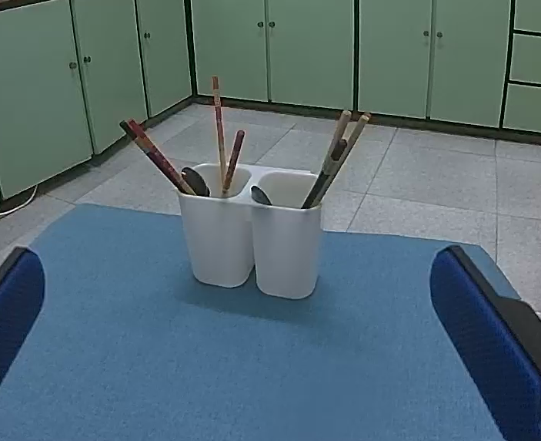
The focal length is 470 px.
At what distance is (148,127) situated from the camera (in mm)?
2267

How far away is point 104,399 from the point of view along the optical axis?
0.389 meters

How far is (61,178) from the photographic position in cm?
182.3

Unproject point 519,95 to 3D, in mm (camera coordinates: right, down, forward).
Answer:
(1138, -505, 1874)

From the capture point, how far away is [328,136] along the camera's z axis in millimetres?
2133

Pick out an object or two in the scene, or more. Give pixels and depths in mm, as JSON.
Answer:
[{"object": "blue mat", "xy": [237, 428], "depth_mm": 372}]

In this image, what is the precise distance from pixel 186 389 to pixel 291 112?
2136mm

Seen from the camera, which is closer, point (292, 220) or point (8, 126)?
point (292, 220)

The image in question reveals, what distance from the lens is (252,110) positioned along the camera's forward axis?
245.5 cm

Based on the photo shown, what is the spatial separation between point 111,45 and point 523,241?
1769mm

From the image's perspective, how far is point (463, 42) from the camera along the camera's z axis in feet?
6.099

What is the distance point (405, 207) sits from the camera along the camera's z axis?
5.263 feet

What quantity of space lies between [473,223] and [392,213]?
28.3 centimetres

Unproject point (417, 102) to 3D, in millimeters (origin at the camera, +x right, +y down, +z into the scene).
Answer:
(697, -531, 2099)

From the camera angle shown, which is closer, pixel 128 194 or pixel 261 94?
pixel 128 194

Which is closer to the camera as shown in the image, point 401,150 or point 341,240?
point 341,240

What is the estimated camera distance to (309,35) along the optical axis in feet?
6.997

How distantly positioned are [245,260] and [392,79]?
1818 mm
